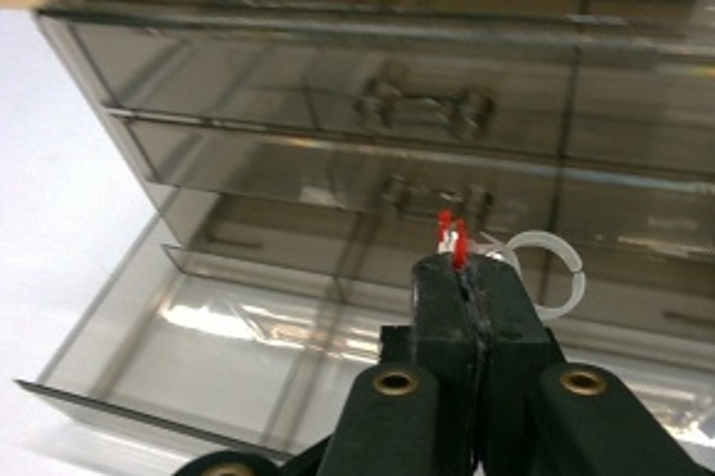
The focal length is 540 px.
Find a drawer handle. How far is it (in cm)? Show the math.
Position in the image: (390, 107)
Endpoints: (356, 101), (491, 115)
Size in the image = √((491 - 356)² + (115 - 101)²) = 136 px
True size ≈ 3.7 cm
Depth = focal length × true size / size in the image = 540 × 3.7 / 136 = 14.7 cm
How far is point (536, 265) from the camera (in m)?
0.20
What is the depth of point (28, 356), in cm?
20.4
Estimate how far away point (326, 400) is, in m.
0.18
